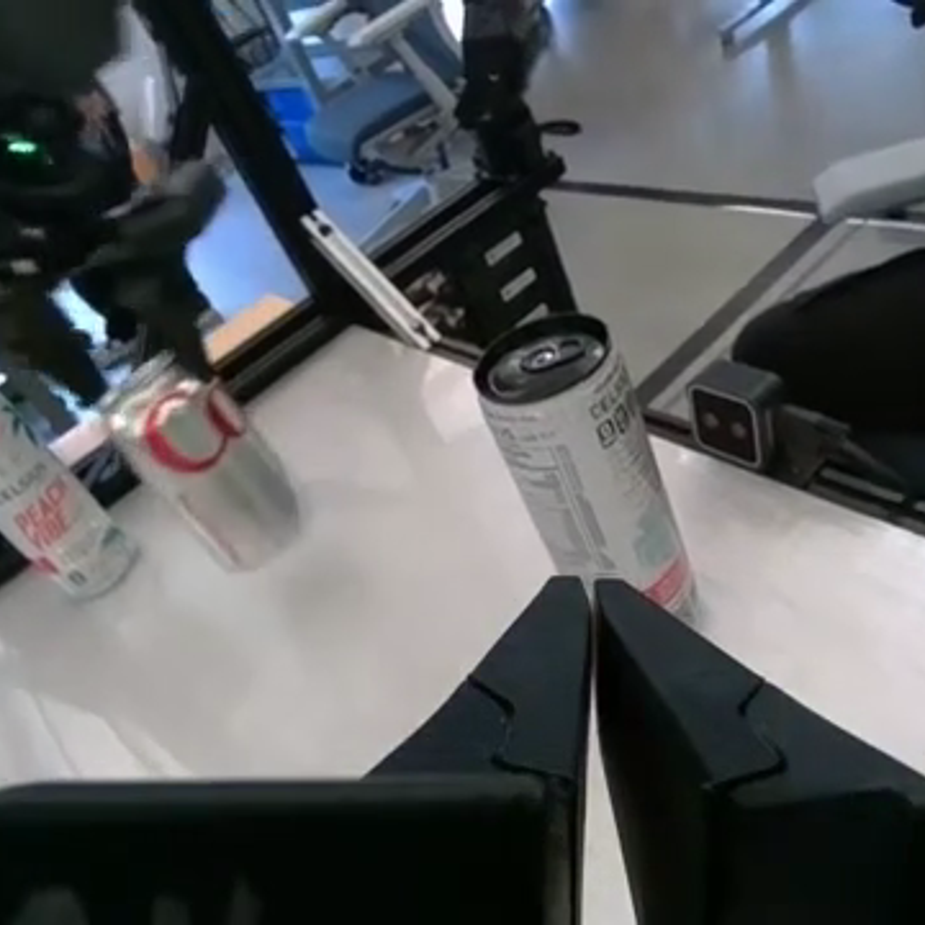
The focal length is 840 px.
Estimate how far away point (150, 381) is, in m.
0.43
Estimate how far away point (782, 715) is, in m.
0.07
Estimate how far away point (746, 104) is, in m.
3.04
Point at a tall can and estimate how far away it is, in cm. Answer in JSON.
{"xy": [196, 448], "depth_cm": 43.8}
